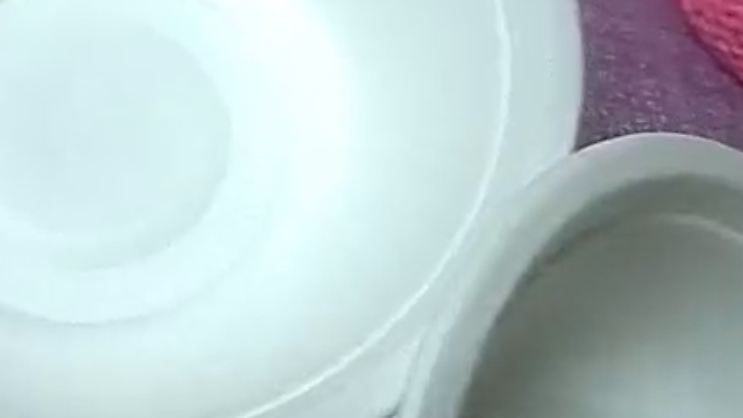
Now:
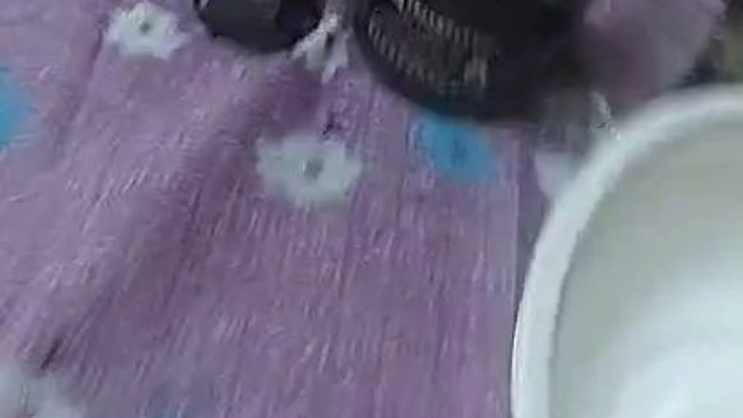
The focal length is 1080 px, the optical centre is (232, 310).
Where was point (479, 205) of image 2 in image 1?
out of view
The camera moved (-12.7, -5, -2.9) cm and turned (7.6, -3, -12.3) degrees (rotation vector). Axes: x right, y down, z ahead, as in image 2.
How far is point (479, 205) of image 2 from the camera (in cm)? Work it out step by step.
Match in image 1: out of view, so can't triangulate
Depth by eye ~ 26.6 cm
